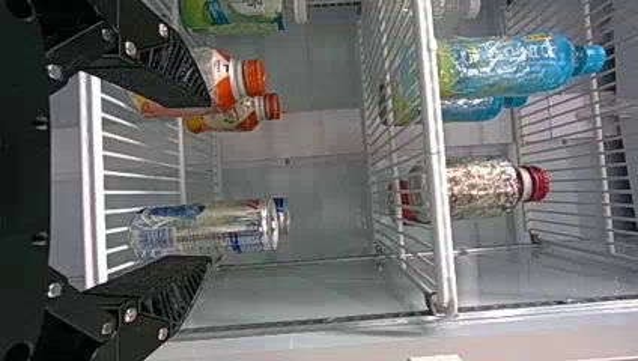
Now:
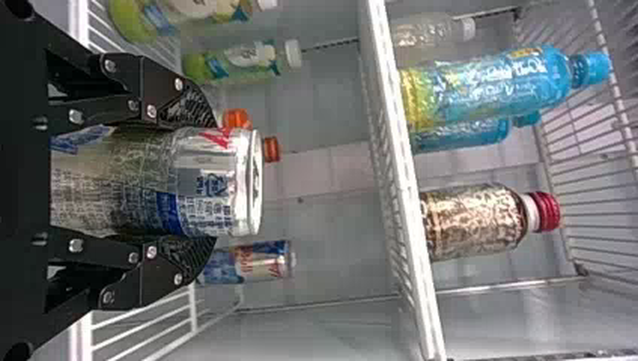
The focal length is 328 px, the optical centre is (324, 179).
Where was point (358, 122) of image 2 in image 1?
[351, 88]
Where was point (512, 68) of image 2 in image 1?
[527, 50]
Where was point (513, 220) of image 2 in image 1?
[513, 189]
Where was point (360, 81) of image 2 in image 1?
[356, 47]
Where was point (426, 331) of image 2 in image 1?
[443, 279]
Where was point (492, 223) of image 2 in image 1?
[496, 190]
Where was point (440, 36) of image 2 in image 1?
[447, 10]
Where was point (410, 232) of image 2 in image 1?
[436, 193]
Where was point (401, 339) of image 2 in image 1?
[394, 291]
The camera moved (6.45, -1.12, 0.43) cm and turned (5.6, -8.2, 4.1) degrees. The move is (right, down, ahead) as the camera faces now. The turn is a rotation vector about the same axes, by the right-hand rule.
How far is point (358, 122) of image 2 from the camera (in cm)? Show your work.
Match in image 1: (351, 88)
Lens distortion: small
Without the rotation = (351, 88) rotated by (-5.6, 8.2, -4.1) degrees = (392, 117)
Shift in x = 392 - 358 = 34 px
Pixels from centre = 392 - 324 = 68 px
Depth = (focal length * move right - pixels from centre * move ahead) / shift = (328 * 6.45 - 68 * 0.43) / 34 = (2115.6 - 29.24) / 34 = 2086.36 / 34 = 61.4 cm
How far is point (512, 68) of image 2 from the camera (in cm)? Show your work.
Match in image 1: (527, 50)
Lens distortion: small
Without the rotation = (527, 50) rotated by (-5.6, 8.2, -4.1) degrees = (579, 58)
Shift in x = 579 - 512 = 67 px
Pixels from centre = 579 - 324 = 255 px
Depth = (focal length * move right - pixels from centre * move ahead) / shift = (328 * 6.45 - 255 * 0.43) / 67 = (2115.6 - 109.65) / 67 = 2005.95 / 67 = 29.9 cm
